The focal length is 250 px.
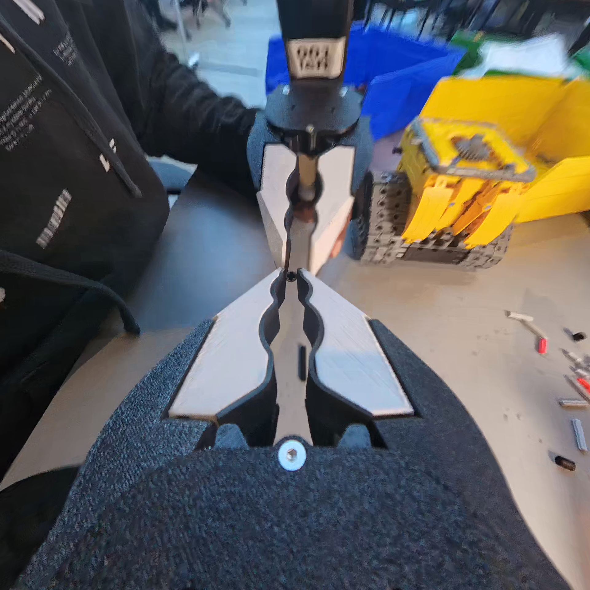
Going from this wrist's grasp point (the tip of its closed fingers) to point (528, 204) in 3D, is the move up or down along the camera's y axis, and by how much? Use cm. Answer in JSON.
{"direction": "up", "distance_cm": 9.6}

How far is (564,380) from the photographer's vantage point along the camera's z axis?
8.97 inches

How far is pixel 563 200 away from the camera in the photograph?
32.4 cm

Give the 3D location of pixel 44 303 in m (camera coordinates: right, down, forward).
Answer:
(-0.182, 0.006, 0.180)

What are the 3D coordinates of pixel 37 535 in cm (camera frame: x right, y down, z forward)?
(-14.0, 13.1, 13.5)

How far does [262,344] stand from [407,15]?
2.778 metres

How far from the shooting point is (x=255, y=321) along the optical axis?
0.094 meters

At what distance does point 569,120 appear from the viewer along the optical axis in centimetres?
41.9

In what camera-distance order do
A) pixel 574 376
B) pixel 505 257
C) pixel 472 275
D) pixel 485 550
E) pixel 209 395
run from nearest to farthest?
pixel 485 550 < pixel 209 395 < pixel 574 376 < pixel 472 275 < pixel 505 257

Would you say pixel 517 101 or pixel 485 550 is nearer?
pixel 485 550

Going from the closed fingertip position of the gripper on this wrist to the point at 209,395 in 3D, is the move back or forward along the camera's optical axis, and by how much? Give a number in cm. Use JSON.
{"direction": "back", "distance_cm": 8.5}

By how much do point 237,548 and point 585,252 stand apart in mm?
496

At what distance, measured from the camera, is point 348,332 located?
0.089m

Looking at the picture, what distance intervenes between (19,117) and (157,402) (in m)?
0.216

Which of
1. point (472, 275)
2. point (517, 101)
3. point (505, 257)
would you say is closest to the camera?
point (472, 275)

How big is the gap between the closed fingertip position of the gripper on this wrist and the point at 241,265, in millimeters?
134

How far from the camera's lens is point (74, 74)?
0.640 feet

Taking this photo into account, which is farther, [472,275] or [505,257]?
[505,257]

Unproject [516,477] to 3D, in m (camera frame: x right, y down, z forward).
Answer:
(0.164, 0.135, 0.184)

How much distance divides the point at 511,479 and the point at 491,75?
22.59 inches

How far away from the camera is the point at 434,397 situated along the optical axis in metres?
0.067

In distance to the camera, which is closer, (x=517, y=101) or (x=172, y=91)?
(x=172, y=91)

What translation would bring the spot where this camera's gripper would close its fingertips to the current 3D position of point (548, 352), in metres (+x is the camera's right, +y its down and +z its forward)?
(0.248, 0.070, 0.089)

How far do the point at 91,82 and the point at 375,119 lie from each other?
0.370m

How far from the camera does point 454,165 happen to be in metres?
0.201

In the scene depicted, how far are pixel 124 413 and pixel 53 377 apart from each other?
0.191 meters

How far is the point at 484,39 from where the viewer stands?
0.524m
